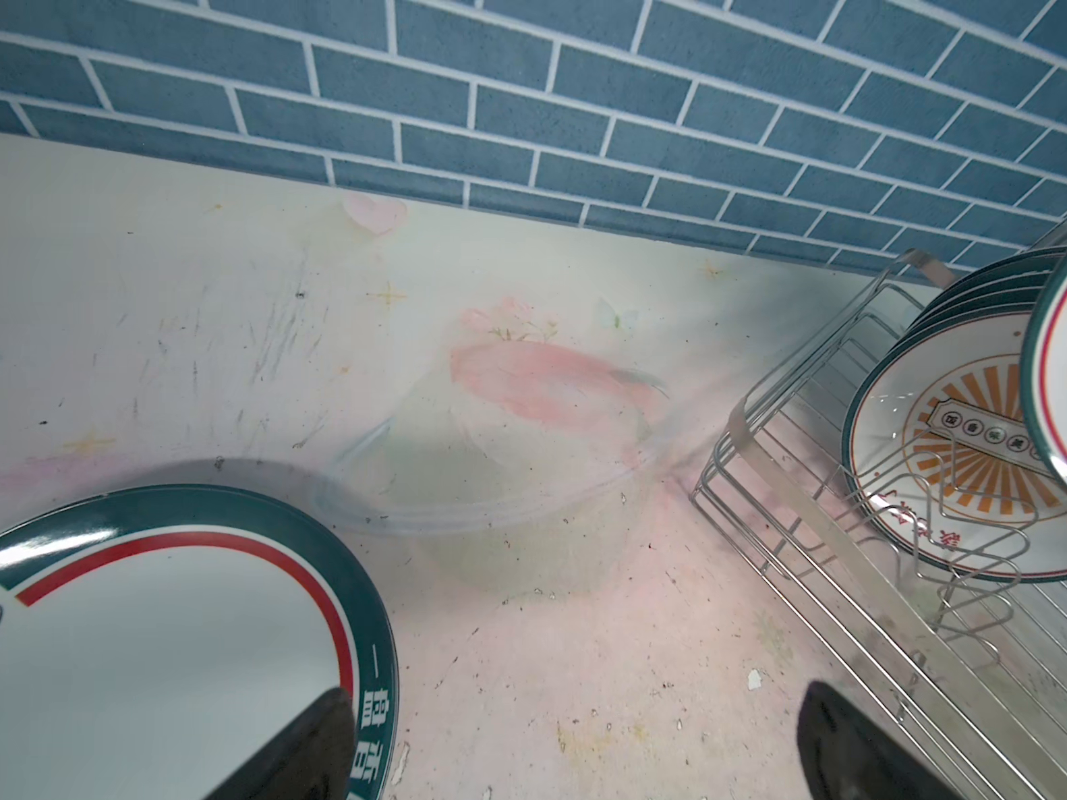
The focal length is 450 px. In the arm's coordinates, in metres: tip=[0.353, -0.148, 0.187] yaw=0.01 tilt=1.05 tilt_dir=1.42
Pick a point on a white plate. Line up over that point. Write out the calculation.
White plate: at (939, 392)
Where the gripper would land: (475, 735)
Offset right in the image ≈ 0.272 m
Offset up in the image ≈ 0.178 m
Image right, in the arm's axes = (cos(yaw), sin(yaw)) = (cos(0.01), sin(0.01)) = (1.000, 0.010)
Image up, in the arm's axes = (-sin(yaw), cos(yaw)) = (-0.010, 1.000)
Move = offset right * image right + offset up * image up = 0.272 * (1.000, 0.010) + 0.178 * (-0.010, 1.000) = (0.270, 0.181) m
Goal = tip + move = (0.353, -0.148) + (0.270, 0.181) = (0.623, 0.033) m
Length of the move = sqrt(0.270^2 + 0.181^2) = 0.325 m
Lined up before moving (within 0.02 m)? 0.325 >= 0.02, so no
